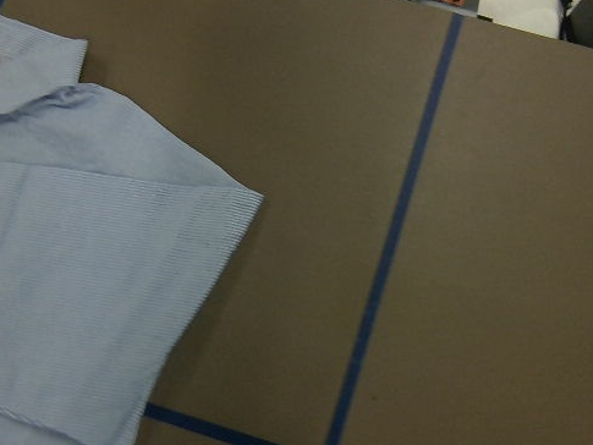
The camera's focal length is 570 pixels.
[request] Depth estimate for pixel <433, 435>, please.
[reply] Looks like 41.9 cm.
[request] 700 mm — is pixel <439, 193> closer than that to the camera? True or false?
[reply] true
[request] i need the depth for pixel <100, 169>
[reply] Maybe 46.7 cm.
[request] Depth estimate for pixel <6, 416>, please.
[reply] Depth: 41.2 cm.
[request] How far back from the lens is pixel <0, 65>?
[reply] Maybe 49.0 cm.
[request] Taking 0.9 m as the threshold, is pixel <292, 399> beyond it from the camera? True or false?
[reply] false
